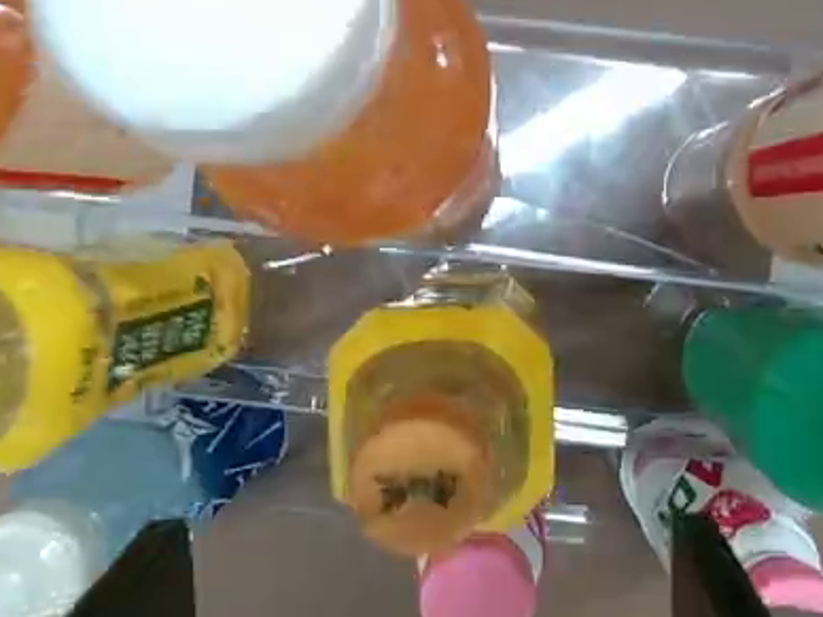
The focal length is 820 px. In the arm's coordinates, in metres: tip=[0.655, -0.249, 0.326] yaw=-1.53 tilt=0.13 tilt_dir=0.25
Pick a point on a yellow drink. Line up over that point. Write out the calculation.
Yellow drink: pixel (433, 431)
Spot straight below the gripper: (442, 510)
Error right in the picture ≈ -0.001 m
Error up in the picture ≈ 0.015 m
Picture right, in the arm's axes = (cos(yaw), sin(yaw)) = (cos(-1.53), sin(-1.53)) = (0.041, -0.999)
Picture up, in the arm's axes = (-sin(yaw), cos(yaw)) = (0.999, 0.041)
Move = error right × picture right + error up × picture up = -0.001 × (0.041, -0.999) + 0.015 × (0.999, 0.041) = (0.015, 0.002) m
Goal = tip + move = (0.655, -0.249) + (0.015, 0.002) = (0.670, -0.247) m
Distance to move = √(0.015² + 0.002²) = 0.015 m
Lined up to begin with (within 0.02 m)? 0.015 < 0.02, so yes
